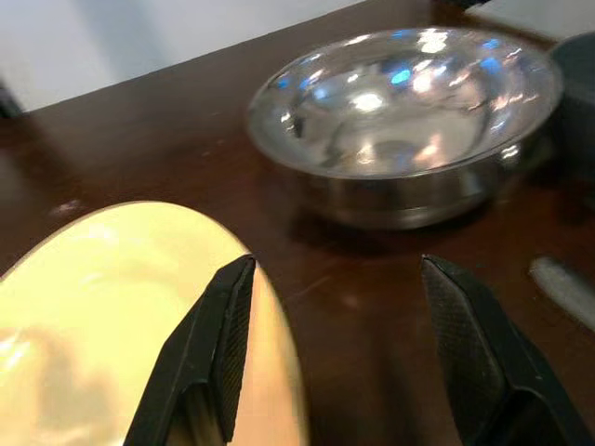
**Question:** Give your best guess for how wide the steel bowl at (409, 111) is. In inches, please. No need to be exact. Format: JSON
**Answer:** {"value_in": 5}

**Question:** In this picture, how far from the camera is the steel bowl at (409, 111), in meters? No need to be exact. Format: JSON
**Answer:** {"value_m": 0.23}

